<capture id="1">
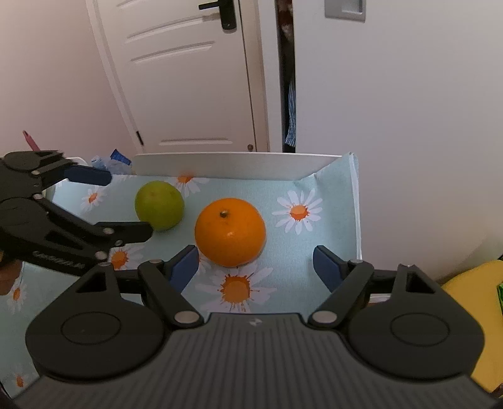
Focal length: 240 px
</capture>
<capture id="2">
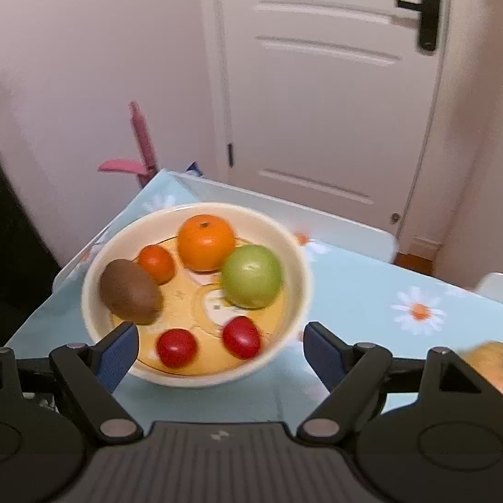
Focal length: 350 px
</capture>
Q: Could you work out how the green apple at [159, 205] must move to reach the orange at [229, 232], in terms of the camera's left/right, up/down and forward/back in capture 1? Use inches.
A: 2.8in right, 0.7in down, 1.3in back
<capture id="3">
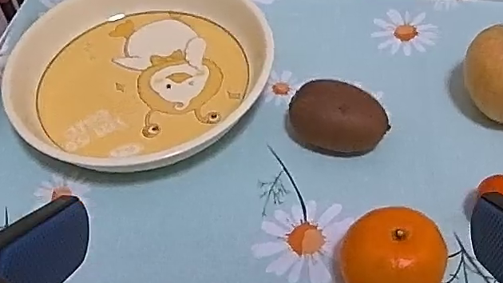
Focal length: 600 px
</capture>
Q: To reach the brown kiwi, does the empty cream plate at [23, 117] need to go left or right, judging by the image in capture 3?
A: right
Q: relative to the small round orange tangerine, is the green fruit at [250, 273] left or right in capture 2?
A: right
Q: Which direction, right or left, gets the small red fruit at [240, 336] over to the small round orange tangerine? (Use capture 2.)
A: left
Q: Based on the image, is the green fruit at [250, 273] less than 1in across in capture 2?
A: no
